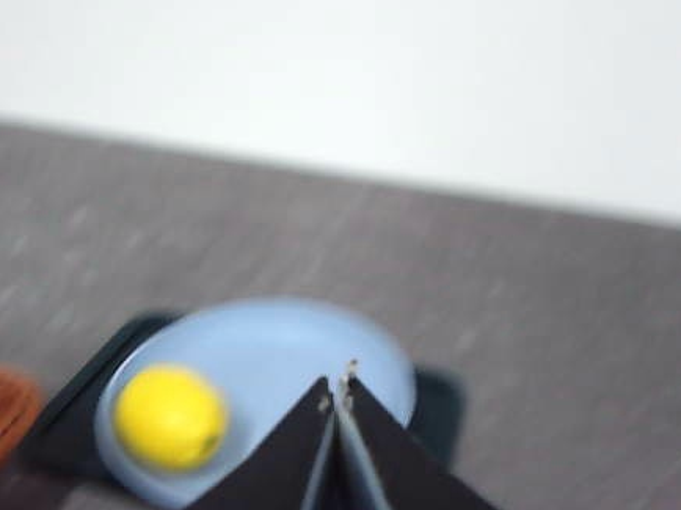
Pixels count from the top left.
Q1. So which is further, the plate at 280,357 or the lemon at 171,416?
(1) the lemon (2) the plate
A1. (2) the plate

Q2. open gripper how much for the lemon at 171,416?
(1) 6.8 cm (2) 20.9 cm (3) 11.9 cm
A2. (1) 6.8 cm

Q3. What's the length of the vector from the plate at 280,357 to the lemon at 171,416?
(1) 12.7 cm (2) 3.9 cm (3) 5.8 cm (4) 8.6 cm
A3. (1) 12.7 cm

